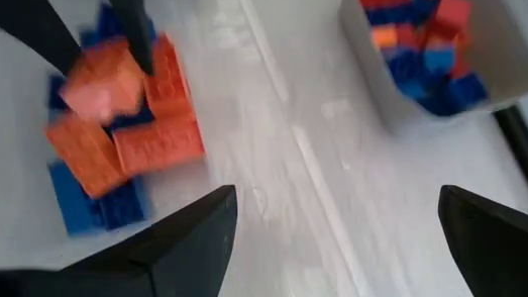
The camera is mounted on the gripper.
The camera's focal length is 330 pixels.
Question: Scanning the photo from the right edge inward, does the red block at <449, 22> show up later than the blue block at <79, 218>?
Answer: no

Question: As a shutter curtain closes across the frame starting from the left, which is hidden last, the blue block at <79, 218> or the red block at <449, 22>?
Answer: the red block

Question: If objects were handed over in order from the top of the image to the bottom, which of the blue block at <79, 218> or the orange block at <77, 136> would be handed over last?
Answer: the blue block

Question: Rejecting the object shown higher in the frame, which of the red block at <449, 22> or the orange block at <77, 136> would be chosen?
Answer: the orange block

